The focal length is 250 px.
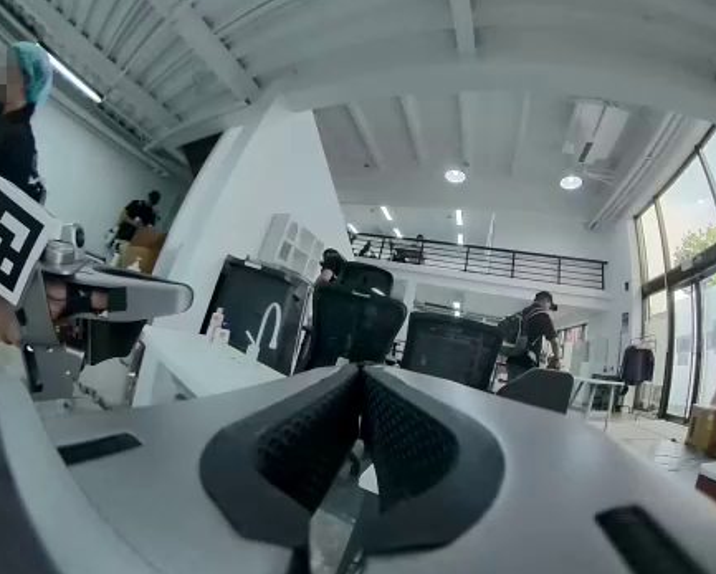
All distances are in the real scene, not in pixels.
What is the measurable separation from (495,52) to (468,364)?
1767 millimetres

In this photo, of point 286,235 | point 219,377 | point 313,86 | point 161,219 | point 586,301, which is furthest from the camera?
point 586,301

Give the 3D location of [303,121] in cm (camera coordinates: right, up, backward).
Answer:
(-74.3, 214.4, -277.7)

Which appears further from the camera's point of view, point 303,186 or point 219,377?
point 303,186

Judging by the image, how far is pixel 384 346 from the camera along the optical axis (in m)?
1.376

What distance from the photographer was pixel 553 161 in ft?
14.934

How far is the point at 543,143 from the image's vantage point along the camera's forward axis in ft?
13.819

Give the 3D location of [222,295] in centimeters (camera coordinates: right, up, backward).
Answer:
(-91.5, -8.0, -159.9)

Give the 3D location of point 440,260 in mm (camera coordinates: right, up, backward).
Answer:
(2255, 677, -6585)

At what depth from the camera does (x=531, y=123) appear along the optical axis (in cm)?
383.8

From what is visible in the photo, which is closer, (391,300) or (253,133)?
(391,300)

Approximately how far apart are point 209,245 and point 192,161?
7.564ft

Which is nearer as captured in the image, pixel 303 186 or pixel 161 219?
pixel 303 186

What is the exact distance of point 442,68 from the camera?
1.072m

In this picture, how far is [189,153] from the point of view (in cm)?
273.9

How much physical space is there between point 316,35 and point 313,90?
1.352 feet

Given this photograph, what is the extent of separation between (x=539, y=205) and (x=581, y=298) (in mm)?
2629

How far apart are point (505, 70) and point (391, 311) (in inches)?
60.24

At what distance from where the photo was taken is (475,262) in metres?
6.198

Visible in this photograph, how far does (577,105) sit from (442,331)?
5267mm

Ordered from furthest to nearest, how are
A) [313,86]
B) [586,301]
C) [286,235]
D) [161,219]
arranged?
1. [586,301]
2. [161,219]
3. [286,235]
4. [313,86]

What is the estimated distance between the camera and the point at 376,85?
4.317 ft

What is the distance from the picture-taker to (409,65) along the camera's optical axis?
1152mm
